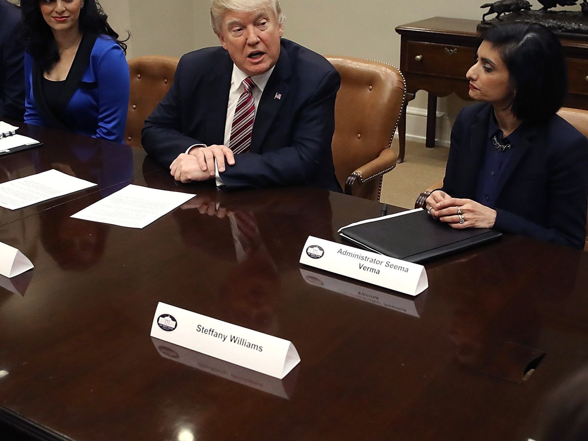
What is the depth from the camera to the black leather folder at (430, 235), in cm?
175.4
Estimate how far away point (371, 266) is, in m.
1.562
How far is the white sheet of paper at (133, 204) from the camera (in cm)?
195.7
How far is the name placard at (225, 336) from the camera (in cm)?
126.7
